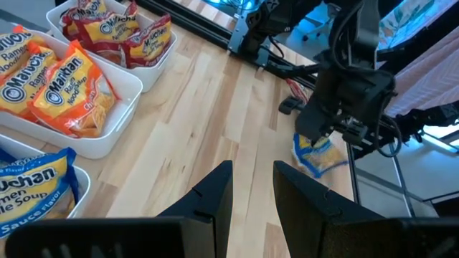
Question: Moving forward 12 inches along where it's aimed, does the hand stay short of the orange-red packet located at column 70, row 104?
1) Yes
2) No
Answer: 2)

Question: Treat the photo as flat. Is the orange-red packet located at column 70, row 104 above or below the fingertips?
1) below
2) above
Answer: 2)

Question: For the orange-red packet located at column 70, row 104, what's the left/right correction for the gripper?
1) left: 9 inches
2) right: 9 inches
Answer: 1)

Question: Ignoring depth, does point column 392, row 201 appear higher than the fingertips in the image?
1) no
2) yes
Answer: 1)

